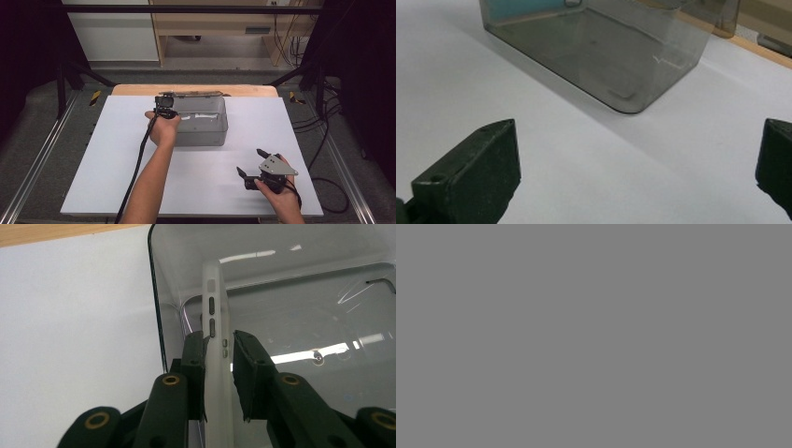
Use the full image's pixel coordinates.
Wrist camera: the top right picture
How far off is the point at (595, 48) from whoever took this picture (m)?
Approx. 0.228 m
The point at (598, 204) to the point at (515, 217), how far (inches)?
Approx. 2.0 in
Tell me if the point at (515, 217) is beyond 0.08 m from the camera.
Yes
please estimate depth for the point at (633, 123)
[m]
Approx. 0.239 m
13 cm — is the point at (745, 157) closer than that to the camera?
No
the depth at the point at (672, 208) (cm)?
Approx. 18.0 cm
